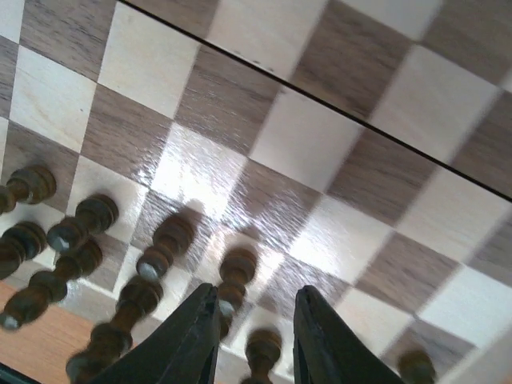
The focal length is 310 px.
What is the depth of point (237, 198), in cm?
12.2
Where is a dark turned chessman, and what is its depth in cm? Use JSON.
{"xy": [30, 184], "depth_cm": 12.1}
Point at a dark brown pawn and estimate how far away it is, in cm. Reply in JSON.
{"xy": [46, 288], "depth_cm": 11.3}
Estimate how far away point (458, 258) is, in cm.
11.9
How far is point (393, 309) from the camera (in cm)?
13.1
